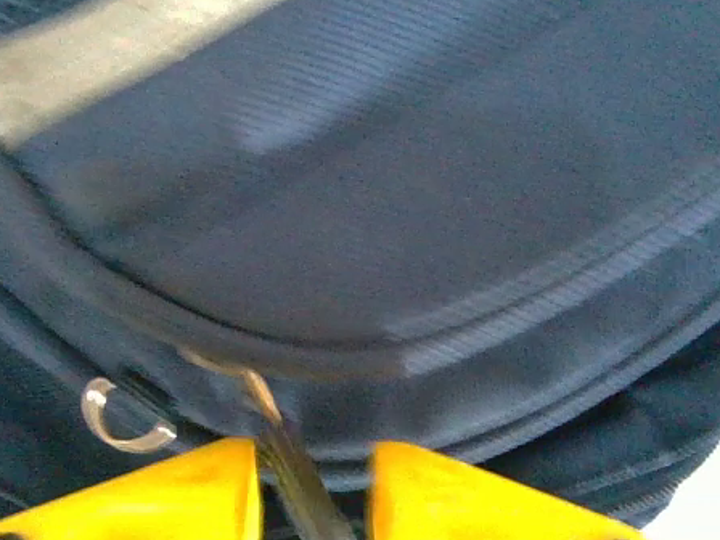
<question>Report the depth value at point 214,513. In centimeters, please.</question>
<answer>Maybe 7 cm.</answer>
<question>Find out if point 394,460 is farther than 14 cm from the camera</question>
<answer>no</answer>
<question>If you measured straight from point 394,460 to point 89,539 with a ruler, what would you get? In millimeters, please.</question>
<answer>roughly 39 mm</answer>
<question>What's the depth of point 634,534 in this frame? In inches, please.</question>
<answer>Point 634,534 sits about 3 in away.</answer>
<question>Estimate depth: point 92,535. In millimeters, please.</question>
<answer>It's roughly 67 mm from the lens.</answer>
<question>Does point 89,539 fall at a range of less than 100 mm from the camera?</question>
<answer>yes</answer>
